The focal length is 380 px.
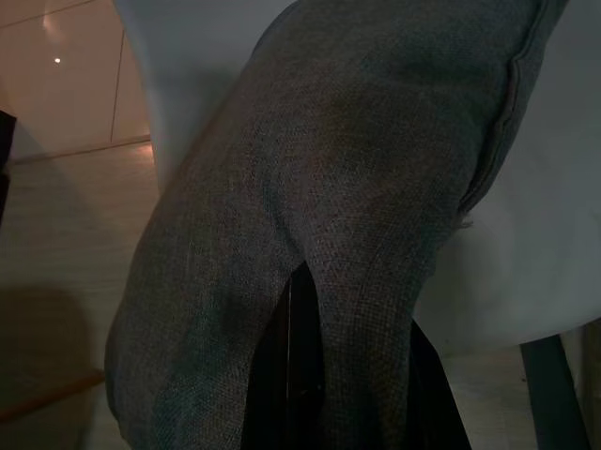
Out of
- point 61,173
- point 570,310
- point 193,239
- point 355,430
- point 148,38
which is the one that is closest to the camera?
point 355,430

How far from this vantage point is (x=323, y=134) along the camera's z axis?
4.58 inches

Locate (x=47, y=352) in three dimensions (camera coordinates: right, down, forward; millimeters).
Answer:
(-583, 297, 873)

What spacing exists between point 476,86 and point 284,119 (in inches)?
2.68

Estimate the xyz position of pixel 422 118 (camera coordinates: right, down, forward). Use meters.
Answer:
(0.037, -0.032, 0.115)

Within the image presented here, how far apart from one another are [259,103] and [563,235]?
0.239 metres

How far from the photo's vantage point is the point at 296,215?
0.107 m

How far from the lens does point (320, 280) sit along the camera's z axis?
0.083 metres

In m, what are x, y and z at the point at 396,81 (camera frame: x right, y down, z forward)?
(0.032, -0.047, 0.127)

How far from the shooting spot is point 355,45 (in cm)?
14.1

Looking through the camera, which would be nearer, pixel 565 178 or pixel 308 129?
pixel 308 129

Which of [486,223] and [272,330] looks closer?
[272,330]

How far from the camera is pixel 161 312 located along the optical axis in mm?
132

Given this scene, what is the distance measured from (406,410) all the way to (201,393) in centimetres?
6.5

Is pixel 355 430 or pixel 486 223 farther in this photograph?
pixel 486 223

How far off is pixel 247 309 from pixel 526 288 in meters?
0.234

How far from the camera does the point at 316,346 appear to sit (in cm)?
7.4

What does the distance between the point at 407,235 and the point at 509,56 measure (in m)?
0.105

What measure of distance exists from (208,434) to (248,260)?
4.9cm

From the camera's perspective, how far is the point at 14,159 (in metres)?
1.022

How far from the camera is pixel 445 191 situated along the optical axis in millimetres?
96

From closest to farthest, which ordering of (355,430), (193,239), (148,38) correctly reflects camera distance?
(355,430), (193,239), (148,38)

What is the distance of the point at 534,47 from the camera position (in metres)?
0.148
